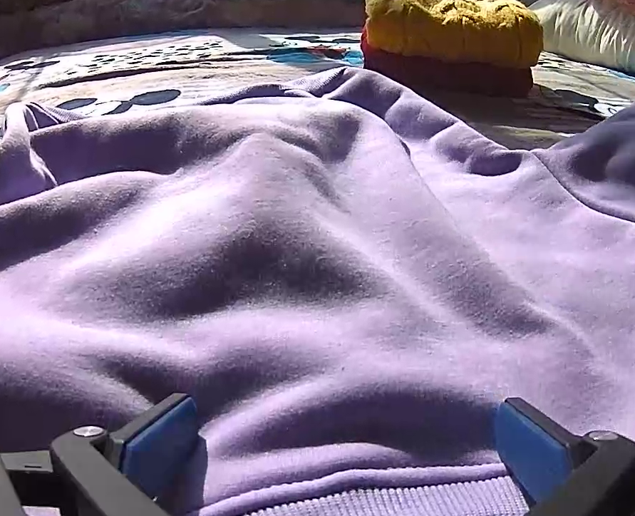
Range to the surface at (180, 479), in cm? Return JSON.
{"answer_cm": 12.0}

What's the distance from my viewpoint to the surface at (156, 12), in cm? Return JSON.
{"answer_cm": 119.7}

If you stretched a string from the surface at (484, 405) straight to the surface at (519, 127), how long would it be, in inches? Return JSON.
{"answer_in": 14.5}

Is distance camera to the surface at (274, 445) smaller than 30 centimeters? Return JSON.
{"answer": true}

